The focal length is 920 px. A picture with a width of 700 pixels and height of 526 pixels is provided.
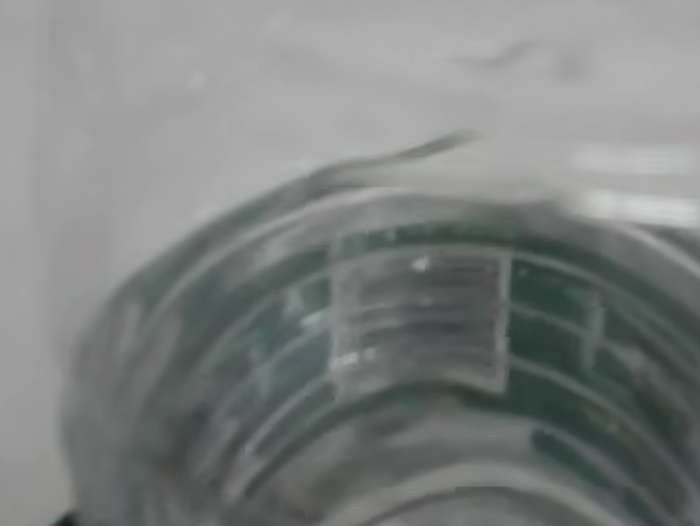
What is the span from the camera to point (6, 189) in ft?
0.81

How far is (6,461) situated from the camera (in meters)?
0.17

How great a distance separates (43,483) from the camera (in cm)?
16.9

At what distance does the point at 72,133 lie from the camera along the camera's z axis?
281 mm

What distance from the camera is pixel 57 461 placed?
0.569ft

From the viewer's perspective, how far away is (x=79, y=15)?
35.6 cm

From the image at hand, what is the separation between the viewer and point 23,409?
0.18m

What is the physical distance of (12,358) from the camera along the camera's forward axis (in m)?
0.20

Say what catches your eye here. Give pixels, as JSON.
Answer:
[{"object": "clear ribbed bottle wall", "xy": [480, 332]}]
